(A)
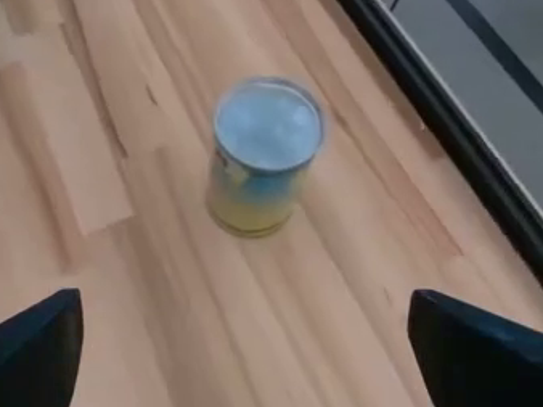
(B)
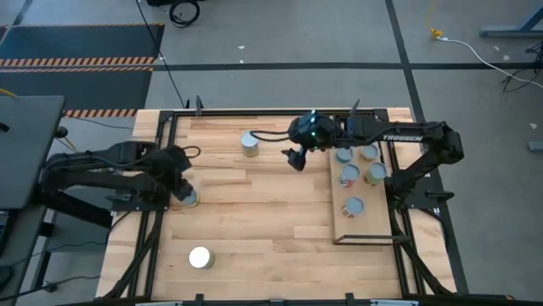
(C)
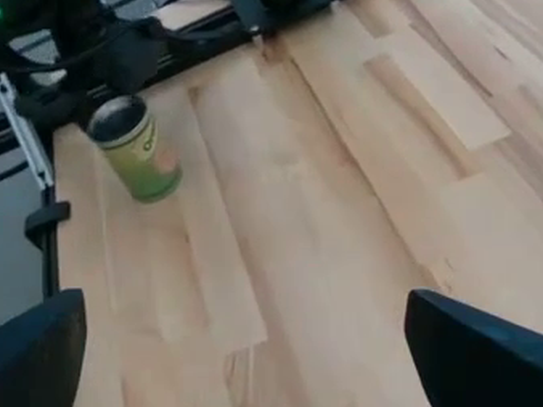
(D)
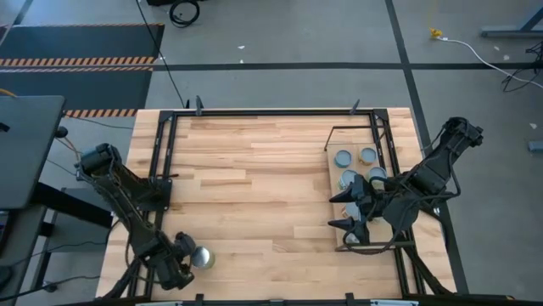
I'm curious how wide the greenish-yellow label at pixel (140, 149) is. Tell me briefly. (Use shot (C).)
Somewhere near 2.4 inches.
